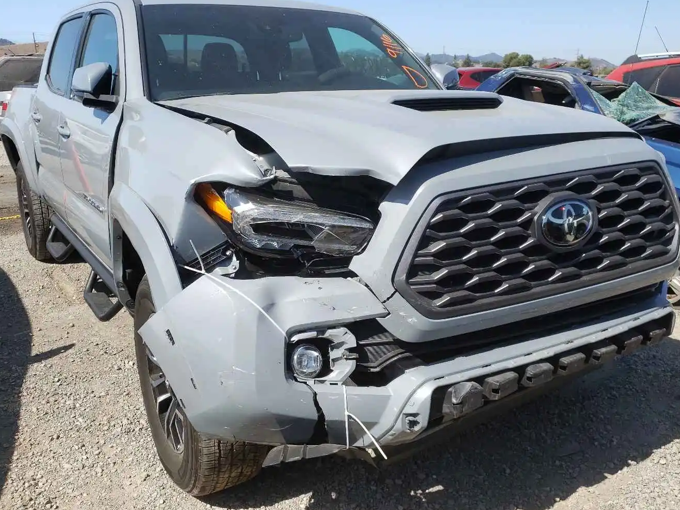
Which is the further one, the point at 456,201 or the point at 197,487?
the point at 197,487

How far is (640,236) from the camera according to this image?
7.92 feet

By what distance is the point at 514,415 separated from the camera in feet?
10.4

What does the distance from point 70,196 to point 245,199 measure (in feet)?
7.35

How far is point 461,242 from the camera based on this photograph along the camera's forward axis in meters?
2.00

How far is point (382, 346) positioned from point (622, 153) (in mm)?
1187

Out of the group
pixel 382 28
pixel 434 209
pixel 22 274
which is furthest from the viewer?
pixel 22 274

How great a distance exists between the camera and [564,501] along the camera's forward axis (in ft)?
8.42

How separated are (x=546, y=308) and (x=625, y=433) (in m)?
1.28

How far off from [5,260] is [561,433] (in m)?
4.84

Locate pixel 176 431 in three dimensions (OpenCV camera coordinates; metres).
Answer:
(-0.67, 0.72, 2.59)

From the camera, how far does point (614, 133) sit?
2457 millimetres

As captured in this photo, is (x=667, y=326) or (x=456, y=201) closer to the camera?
(x=456, y=201)

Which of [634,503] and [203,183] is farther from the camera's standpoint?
[634,503]

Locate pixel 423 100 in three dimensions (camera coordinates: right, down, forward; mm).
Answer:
(350, -647, 2628)

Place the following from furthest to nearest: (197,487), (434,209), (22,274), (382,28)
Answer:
(22,274), (382,28), (197,487), (434,209)

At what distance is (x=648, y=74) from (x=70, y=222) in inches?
266

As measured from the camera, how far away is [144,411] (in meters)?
3.27

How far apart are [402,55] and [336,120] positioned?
1.84 meters

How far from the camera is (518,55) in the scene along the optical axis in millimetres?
49416

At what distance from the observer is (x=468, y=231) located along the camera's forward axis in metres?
2.03

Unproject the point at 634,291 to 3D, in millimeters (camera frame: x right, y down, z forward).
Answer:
(1179, 144, 2496)

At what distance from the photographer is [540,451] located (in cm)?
289
